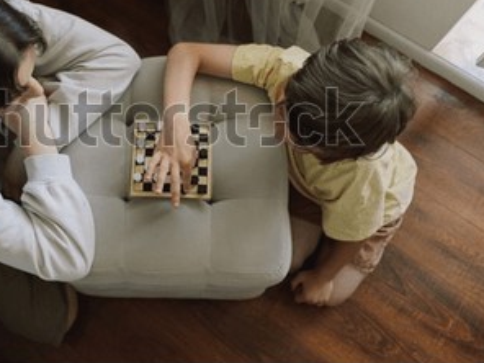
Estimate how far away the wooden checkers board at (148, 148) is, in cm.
92.2
